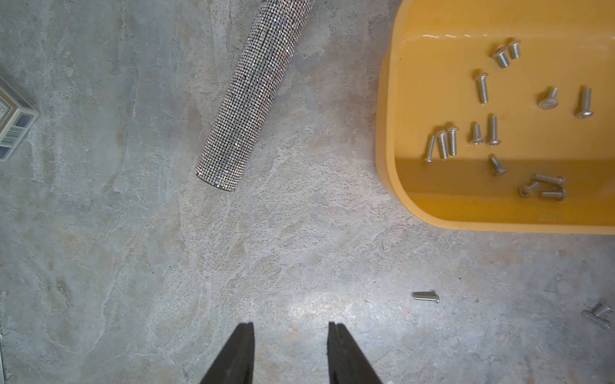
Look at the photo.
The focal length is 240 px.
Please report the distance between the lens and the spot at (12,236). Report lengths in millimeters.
It's about 227 millimeters away.
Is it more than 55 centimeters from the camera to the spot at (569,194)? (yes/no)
No
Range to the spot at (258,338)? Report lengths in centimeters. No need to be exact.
I'd estimate 24 centimeters.
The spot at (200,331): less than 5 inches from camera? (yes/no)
No
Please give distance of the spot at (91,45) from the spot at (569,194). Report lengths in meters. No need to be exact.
~0.45 meters
